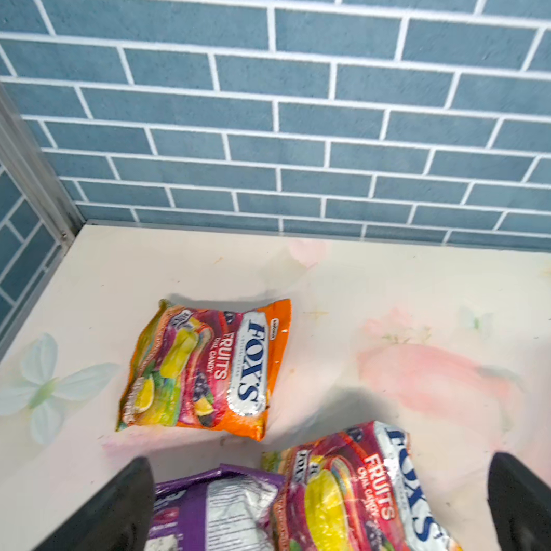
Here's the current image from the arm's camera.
1. From the camera's perspective, if the gripper moves sideways to knock the purple packet seen at column 213, row 506 aside, is the gripper side farthest from the purple packet seen at column 213, row 506 its left or right?
right
2. If the image gets a direction arrow showing which way the purple packet seen at column 213, row 506 must move to reach the gripper, does it point left or right?
right
